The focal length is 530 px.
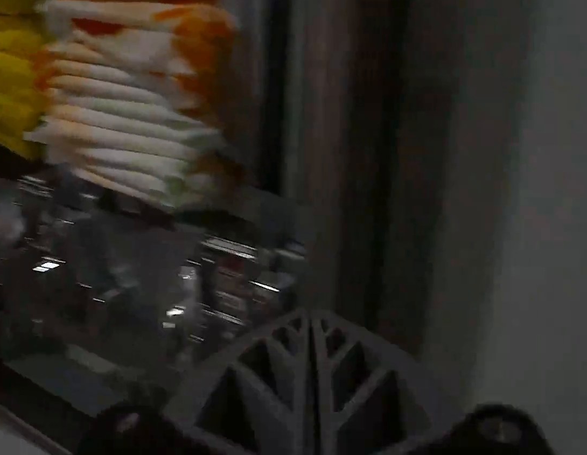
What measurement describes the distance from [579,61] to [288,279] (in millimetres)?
138

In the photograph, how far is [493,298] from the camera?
22.0 centimetres

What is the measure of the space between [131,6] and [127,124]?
0.168 ft

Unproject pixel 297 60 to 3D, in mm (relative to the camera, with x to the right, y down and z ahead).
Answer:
(1, -65, 201)

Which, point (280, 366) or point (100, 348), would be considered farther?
point (100, 348)

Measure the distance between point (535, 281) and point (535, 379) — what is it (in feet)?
0.15

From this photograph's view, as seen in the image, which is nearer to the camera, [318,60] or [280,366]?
[280,366]

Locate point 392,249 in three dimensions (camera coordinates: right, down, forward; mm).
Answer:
(44, 10, 232)

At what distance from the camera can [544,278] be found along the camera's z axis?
0.21 meters

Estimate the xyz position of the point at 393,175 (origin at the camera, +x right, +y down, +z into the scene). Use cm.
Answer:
(4.2, -2.2, 22.1)

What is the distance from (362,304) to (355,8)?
0.13 m

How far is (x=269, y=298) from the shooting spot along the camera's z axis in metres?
0.21

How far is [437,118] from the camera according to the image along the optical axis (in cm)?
20.6

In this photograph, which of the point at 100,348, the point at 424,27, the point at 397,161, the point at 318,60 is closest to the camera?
the point at 318,60

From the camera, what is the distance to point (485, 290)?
221 millimetres

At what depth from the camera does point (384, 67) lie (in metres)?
0.20

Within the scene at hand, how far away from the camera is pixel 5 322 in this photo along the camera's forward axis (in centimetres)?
35.0

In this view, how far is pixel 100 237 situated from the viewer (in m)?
0.28

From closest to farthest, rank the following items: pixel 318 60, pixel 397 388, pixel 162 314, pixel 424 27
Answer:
pixel 397 388 < pixel 318 60 < pixel 424 27 < pixel 162 314

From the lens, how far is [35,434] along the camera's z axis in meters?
0.36

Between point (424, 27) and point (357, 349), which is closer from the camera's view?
point (357, 349)

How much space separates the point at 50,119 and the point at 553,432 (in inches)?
10.90

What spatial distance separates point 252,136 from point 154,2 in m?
0.07
